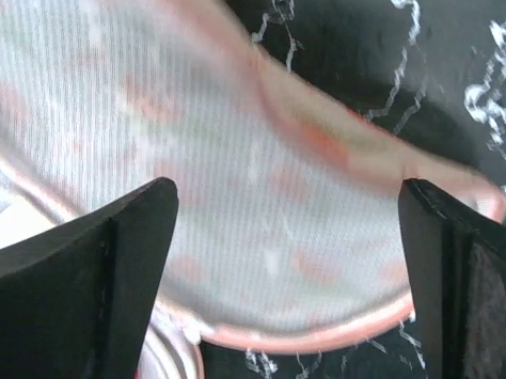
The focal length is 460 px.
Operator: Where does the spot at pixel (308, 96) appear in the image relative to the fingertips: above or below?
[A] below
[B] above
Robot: [B] above
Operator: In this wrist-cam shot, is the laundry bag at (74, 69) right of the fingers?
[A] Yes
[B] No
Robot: [B] No
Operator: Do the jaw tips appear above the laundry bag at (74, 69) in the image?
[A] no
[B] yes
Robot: [A] no
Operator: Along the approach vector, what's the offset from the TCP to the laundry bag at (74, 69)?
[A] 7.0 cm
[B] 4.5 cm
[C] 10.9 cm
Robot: [A] 7.0 cm
